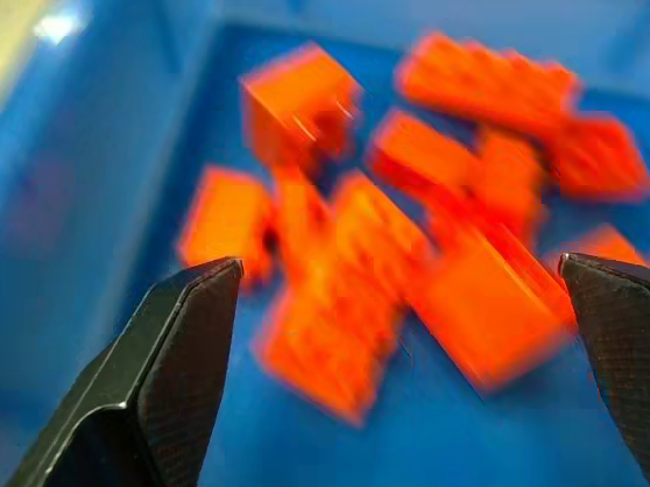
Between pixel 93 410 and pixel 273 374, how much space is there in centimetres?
7.8

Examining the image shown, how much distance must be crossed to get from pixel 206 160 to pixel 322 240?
56 mm

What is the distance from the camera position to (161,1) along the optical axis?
15.1cm

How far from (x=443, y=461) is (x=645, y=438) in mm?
65

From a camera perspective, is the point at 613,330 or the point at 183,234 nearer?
the point at 613,330

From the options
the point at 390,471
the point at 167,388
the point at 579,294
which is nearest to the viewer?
the point at 167,388

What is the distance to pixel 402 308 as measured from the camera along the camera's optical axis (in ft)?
0.467

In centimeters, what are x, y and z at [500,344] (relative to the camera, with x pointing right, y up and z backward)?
(4.6, -2.7, -12.0)

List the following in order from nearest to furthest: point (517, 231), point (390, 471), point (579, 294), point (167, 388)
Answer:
point (167, 388), point (579, 294), point (390, 471), point (517, 231)

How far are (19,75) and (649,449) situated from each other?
143mm

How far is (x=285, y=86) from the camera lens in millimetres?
148

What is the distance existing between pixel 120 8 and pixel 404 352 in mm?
129

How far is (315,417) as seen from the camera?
127mm

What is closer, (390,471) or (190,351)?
(190,351)

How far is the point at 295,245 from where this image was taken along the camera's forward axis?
0.451 feet

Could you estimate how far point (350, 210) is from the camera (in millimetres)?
141

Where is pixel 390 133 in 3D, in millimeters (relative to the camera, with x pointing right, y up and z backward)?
(24, 40, -167)

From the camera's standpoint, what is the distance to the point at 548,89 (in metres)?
0.180

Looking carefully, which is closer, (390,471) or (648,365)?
(648,365)

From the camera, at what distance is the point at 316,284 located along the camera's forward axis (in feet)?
0.412

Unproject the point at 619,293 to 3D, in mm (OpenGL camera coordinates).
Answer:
(53, -9, -82)

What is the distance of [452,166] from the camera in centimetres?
16.2

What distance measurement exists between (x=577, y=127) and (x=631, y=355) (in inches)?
5.16
